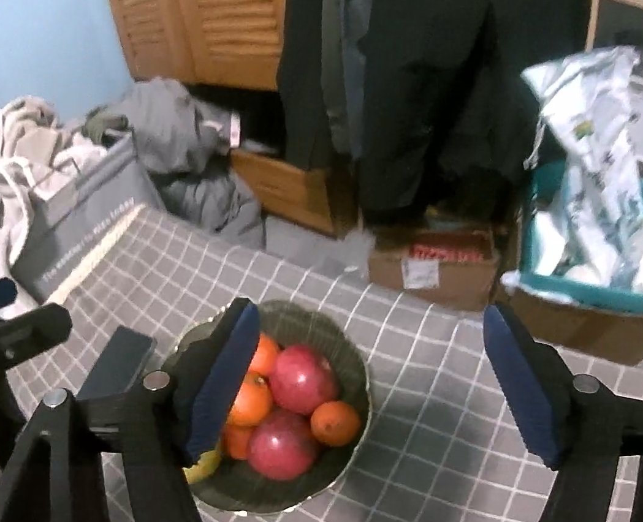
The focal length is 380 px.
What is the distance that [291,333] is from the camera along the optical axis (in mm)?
456

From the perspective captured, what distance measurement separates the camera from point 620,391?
0.983 ft

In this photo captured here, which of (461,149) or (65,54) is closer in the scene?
(461,149)

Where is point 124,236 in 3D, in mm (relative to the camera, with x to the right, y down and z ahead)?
(-346, -32, 599)

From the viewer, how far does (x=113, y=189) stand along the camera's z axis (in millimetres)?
601

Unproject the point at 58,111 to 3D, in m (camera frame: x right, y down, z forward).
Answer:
(-0.839, -0.417, 0.901)

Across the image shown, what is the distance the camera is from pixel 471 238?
792 mm

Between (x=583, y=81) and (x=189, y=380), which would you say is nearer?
(x=189, y=380)

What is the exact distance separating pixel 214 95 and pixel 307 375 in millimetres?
917

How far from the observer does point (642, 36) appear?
0.488m

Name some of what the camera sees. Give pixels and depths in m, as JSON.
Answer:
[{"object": "bowl", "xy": [349, 353], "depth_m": 0.398}]

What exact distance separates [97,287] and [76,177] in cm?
18.4

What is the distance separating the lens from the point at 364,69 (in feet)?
1.648

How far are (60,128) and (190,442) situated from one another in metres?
0.885

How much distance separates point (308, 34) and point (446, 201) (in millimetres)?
550

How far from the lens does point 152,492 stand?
53 mm

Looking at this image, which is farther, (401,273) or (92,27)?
(92,27)

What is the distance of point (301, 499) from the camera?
0.290 m
